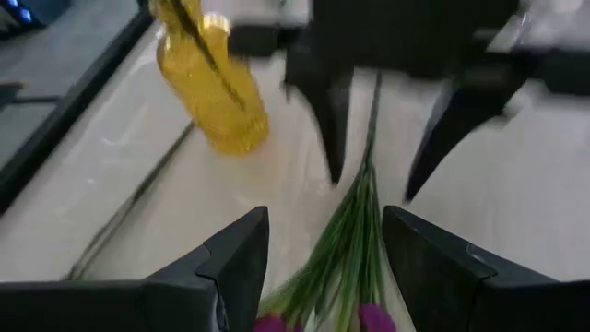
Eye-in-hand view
Q: the depth at the yellow vase?
1) 13.3 cm
2) 32.9 cm
3) 8.5 cm
4) 20.9 cm
A: 4)
Q: For the tool to point directly at the yellow vase, does it move up or down in the camera picture?
1) up
2) down
A: 1)
Q: Is the yellow vase on the gripper's right or left side?
1) left
2) right
A: 1)
